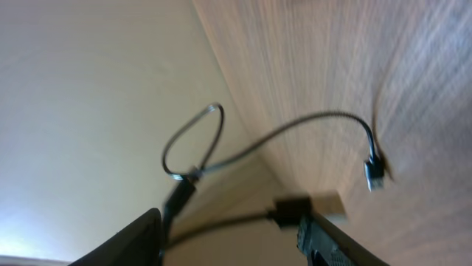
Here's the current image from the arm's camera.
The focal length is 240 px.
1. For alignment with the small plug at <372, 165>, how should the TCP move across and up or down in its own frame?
right 12.2 centimetres and down 4.2 centimetres
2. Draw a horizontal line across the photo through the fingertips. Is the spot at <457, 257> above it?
no
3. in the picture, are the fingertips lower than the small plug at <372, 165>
yes
